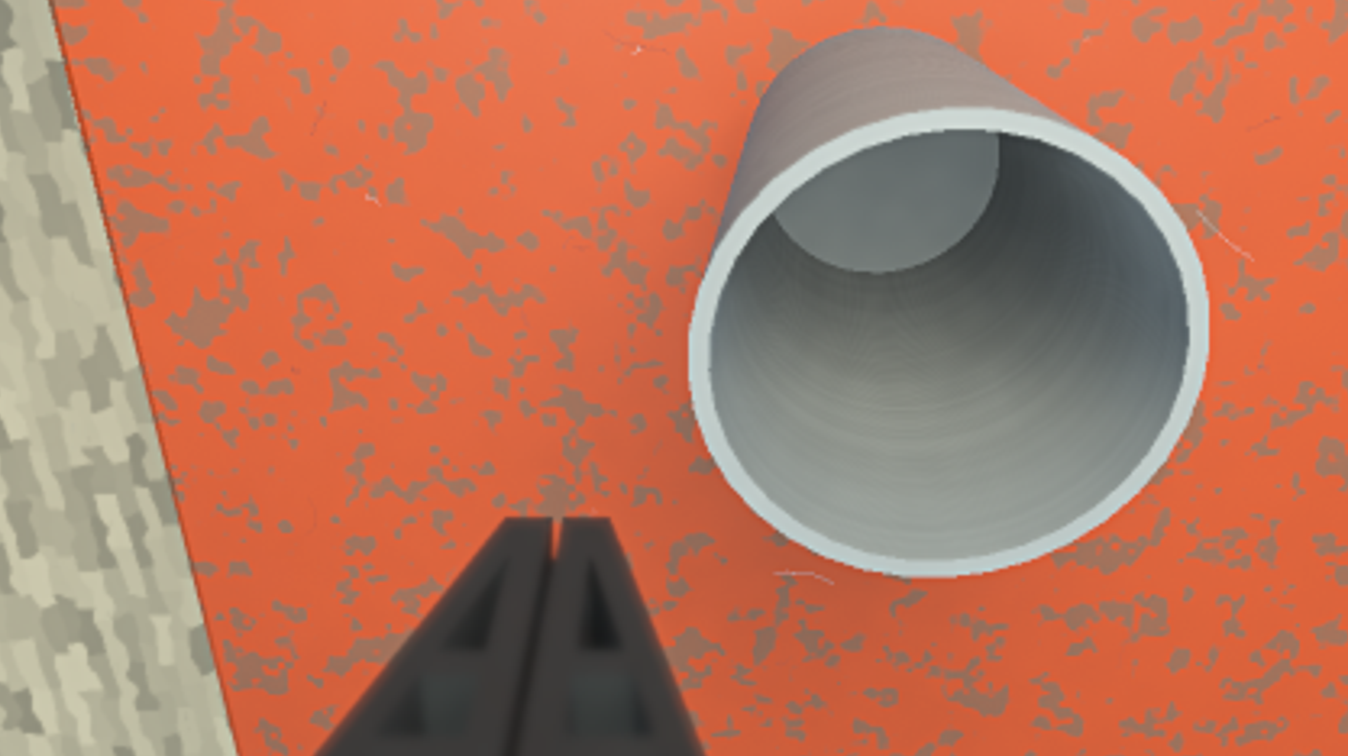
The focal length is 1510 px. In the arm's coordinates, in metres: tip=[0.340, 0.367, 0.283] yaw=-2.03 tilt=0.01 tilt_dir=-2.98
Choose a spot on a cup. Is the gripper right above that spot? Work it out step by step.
Cup: at (939, 315)
Where the gripper would land: (639, 8)
Offset right in the image ≈ 0.057 m
Offset up in the image ≈ -0.053 m
Image right, in the arm's axes = (cos(yaw), sin(yaw)) = (cos(-2.03), sin(-2.03)) = (-0.443, -0.896)
Image up, in the arm's axes = (-sin(yaw), cos(yaw)) = (0.896, -0.443)
Move = offset right × image right + offset up × image up = 0.057 × (-0.443, -0.896) + (-0.053) × (0.896, -0.443) = (-0.073, -0.028) m
New position = tip + move = (0.340, 0.367) + (-0.073, -0.028) = (0.267, 0.339) m
Length of the move = √((-0.073)² + (-0.028)²) = 0.078 m
Lined up (within 0.02 m)? 0.078 ≥ 0.02, so no
